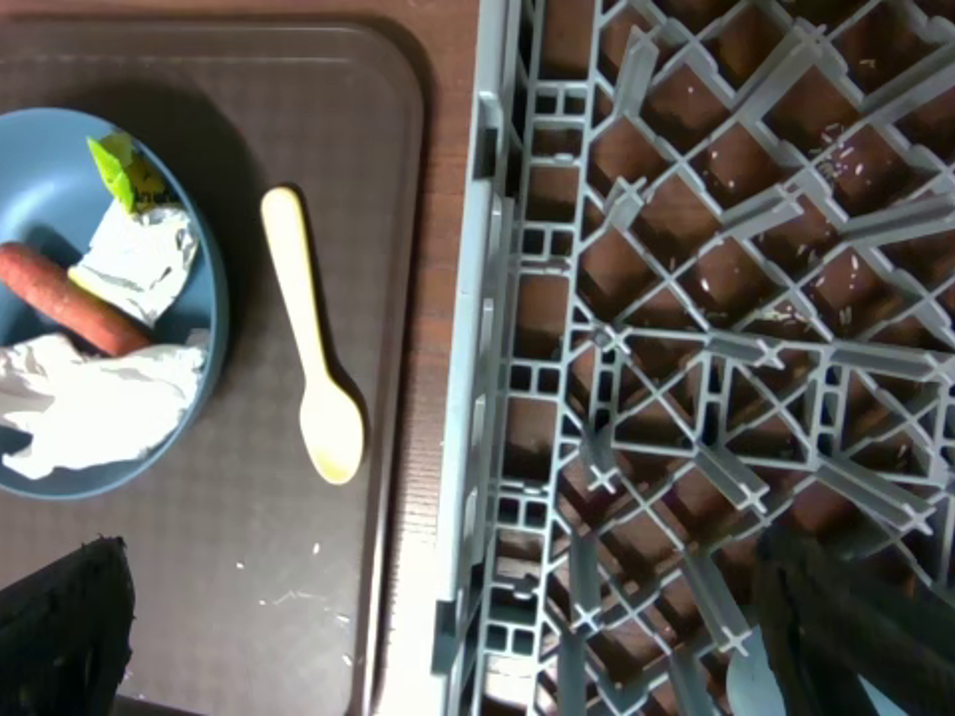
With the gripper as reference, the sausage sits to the left.
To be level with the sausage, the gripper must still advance 26.6 cm.
